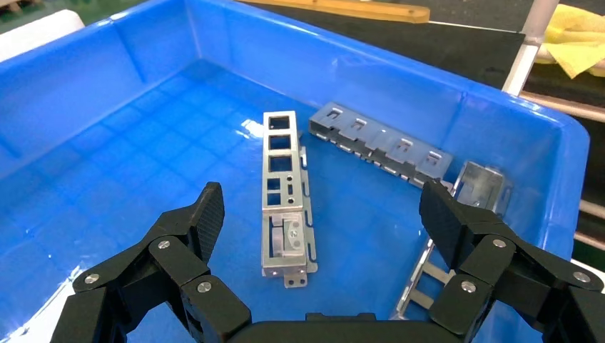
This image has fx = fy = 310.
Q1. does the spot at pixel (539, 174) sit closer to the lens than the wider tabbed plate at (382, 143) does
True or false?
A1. True.

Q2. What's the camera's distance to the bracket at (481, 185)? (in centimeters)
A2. 22 cm.

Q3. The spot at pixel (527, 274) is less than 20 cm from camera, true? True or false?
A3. True.

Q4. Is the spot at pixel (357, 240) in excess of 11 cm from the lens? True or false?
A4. True.

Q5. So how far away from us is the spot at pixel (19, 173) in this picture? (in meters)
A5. 0.24 m.

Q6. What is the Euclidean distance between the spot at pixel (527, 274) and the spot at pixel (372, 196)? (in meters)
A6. 0.14 m.

